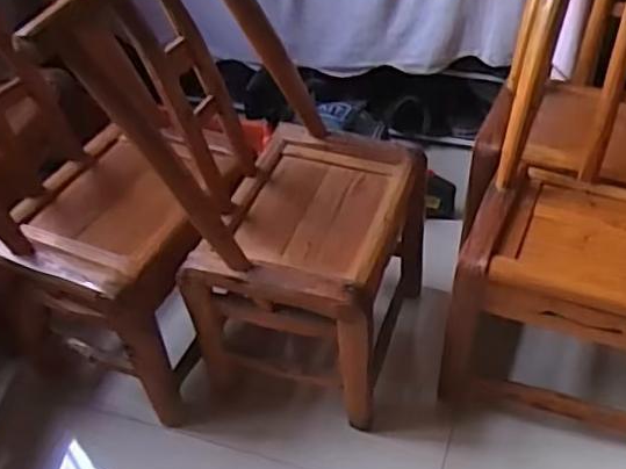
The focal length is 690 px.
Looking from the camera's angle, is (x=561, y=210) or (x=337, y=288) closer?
(x=337, y=288)

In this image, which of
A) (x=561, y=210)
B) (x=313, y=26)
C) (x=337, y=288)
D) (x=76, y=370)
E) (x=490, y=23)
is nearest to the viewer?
(x=337, y=288)

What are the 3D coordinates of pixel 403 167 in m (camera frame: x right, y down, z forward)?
(0.144, -0.103, 1.089)

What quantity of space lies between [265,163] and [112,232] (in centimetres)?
26.4

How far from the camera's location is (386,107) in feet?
5.403

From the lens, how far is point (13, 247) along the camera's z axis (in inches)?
40.81

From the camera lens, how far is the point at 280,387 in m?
1.152

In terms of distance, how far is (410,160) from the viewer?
43.15 inches

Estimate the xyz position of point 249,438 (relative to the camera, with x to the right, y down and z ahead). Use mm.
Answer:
(-104, 335, 1109)

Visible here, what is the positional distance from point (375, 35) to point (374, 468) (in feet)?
2.980

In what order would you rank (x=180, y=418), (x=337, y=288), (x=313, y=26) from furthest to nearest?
(x=313, y=26)
(x=180, y=418)
(x=337, y=288)

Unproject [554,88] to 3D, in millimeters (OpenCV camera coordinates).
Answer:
(454, -271, 1289)

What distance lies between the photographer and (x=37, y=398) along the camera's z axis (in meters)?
1.192

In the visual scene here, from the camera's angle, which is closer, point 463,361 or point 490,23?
point 463,361

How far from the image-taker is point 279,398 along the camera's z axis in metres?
1.152

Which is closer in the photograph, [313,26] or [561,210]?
[561,210]

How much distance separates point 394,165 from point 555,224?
26.8 centimetres

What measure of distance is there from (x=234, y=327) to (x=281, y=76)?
0.434 m

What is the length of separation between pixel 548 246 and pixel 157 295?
22.36 inches

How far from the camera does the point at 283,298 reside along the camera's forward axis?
911 millimetres

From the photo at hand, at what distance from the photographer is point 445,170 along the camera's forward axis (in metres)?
1.497

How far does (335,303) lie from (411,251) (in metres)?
0.387

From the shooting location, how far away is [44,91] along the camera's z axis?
1124 millimetres
